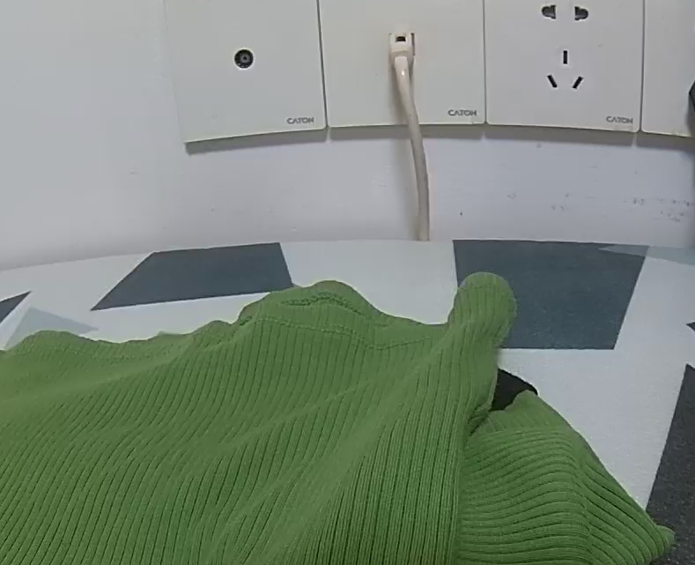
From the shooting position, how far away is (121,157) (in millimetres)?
385

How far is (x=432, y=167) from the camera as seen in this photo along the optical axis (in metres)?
0.36

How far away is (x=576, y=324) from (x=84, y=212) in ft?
1.01

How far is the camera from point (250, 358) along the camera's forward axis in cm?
20.2

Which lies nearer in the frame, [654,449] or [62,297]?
[654,449]

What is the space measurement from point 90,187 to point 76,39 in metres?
0.10

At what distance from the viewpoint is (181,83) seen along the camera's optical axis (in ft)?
1.18

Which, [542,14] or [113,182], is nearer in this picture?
[542,14]

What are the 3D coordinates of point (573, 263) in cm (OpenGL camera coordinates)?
(11.4, 1.2, -32.1)

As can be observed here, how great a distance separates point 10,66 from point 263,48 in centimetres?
17.1

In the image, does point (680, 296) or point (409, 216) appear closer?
point (680, 296)

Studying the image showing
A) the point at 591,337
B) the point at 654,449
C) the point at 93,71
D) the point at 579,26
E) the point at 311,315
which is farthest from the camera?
the point at 93,71

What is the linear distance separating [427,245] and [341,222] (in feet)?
0.18

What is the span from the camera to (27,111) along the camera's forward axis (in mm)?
379

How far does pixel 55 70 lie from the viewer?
1.203 ft

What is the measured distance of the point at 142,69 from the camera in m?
0.36

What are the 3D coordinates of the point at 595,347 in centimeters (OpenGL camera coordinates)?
(9.8, -2.3, -24.6)

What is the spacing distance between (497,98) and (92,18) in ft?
0.78

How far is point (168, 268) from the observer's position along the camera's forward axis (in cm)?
36.3

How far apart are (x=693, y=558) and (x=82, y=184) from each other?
0.39 m

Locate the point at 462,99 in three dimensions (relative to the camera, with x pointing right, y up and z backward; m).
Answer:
(0.059, 0.101, -0.341)

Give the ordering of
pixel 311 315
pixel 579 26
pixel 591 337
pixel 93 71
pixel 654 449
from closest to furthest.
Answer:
pixel 654 449 < pixel 311 315 < pixel 591 337 < pixel 579 26 < pixel 93 71

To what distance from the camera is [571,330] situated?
25.9 cm
